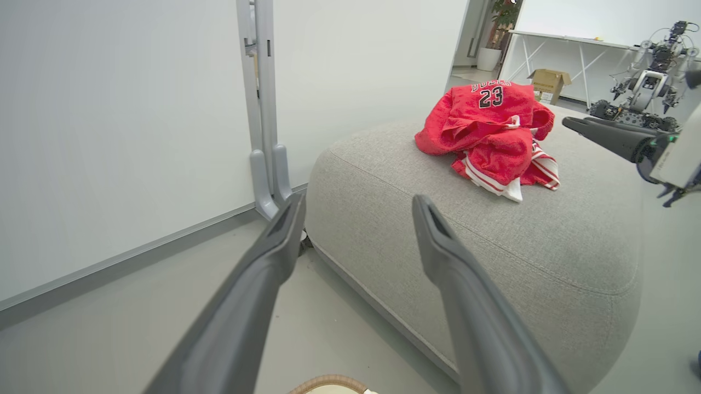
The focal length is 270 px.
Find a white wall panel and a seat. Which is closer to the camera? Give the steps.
White wall panel: at (109, 136), depth: about 47.3 cm
Seat: at (492, 257), depth: about 33.8 cm
Compare the depths: 33.8 < 47.3
Closer to the camera: seat
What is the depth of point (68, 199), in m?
0.464
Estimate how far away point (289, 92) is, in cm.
70.8
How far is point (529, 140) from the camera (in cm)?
35.2
